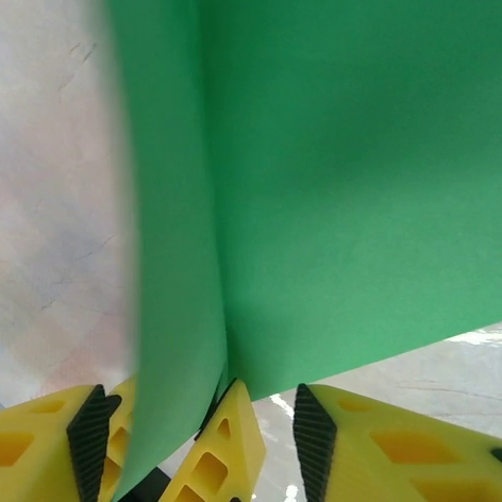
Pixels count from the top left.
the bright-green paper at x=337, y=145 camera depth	4 in.
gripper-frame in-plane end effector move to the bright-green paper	1 in right; 2 in up.
